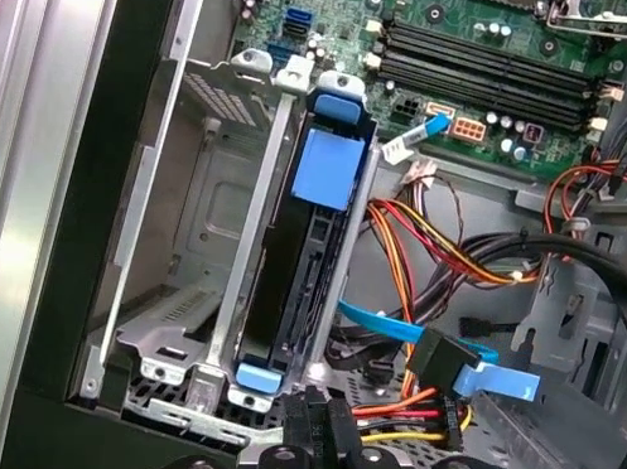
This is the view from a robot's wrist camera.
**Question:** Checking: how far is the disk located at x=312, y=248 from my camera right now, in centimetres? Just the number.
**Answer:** 19.1

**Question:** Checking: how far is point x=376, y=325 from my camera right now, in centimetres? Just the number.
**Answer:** 23.3

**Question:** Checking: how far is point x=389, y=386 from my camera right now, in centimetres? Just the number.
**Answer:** 28.0

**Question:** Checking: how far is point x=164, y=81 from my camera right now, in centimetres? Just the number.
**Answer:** 17.2

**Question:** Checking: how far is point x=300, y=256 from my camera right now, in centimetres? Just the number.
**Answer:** 19.1

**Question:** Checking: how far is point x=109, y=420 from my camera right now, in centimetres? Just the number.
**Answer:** 17.4

